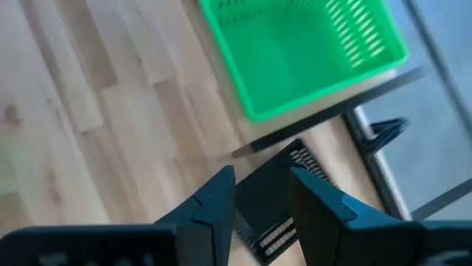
L/R of the green basket at column 296, row 51 w.r.t. gripper:
Right.
the black basket at column 273, row 214 lateral position vs fingertips:
4.2cm right.
forward distance from the jaw tips along the gripper's axis to the green basket at column 296, row 51:
17.3cm.
the black basket at column 273, row 214 vertical misalignment, end effector frame:
20.1cm down.
Cam-frame fingertip up/down to face the green basket at column 296, row 51:
Up.
